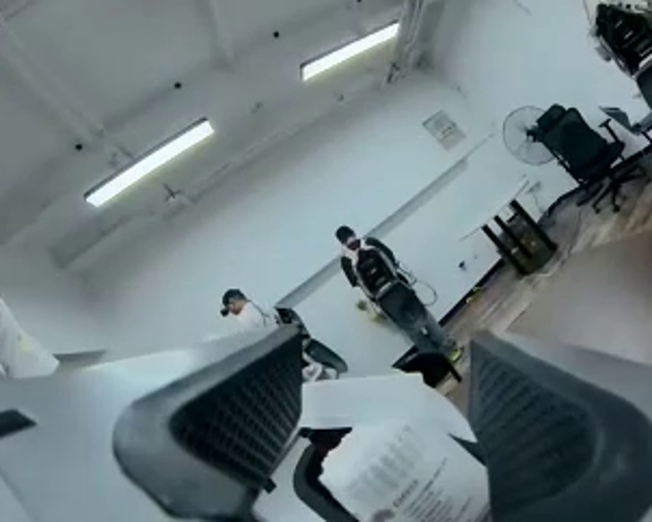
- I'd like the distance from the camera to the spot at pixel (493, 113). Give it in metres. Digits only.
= 3.665
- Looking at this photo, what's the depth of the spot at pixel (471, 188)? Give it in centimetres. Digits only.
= 384.9
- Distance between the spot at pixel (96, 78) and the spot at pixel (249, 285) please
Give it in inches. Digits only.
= 101.5
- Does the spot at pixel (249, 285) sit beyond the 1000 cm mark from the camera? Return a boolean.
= False
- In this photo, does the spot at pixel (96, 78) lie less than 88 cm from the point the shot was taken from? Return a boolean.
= False
